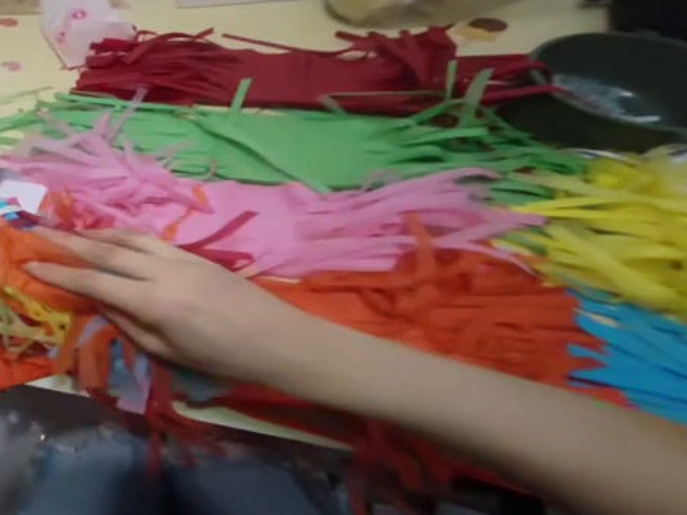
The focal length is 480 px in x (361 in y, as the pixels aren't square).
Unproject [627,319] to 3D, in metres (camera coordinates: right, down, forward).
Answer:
(0.174, 0.056, 0.568)

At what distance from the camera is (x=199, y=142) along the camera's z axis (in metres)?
0.50

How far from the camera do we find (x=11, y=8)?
531 millimetres

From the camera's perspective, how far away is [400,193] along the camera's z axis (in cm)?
52.1

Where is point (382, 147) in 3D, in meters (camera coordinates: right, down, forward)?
(0.040, -0.139, 0.580)

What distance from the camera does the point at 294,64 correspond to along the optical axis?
2.019ft

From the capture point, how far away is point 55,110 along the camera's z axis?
459mm

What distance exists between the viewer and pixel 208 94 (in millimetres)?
530

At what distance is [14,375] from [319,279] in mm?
257

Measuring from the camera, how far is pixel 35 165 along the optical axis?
1.337ft

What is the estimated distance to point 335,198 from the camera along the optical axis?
1.673 feet

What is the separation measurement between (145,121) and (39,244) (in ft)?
0.98

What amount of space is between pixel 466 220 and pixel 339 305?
0.14m

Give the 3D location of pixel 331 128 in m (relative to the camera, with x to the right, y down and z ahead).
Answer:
(0.001, -0.171, 0.578)

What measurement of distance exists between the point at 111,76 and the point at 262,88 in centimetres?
16.2

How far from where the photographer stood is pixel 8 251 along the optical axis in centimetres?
24.8
